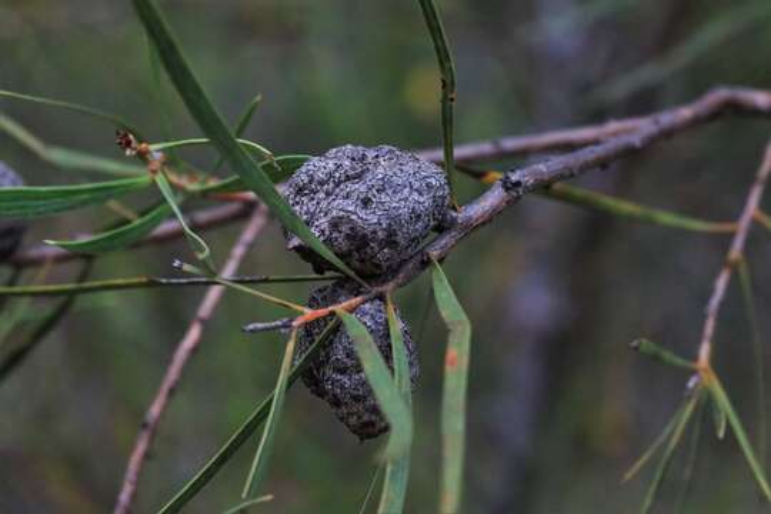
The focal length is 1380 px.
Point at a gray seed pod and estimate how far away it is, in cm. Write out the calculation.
Location: (367, 206)
Opposite edges: (294, 210), (449, 199)
Size in the image = √((449 - 294)² + (210 - 199)²) = 155 px
True size ≈ 2.7 cm
Distance from the camera = focal length × true size / size in the image = 1380 × 2.7 / 155 = 24.0 cm
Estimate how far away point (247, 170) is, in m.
0.226
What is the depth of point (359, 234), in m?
0.237
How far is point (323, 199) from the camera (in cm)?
24.4
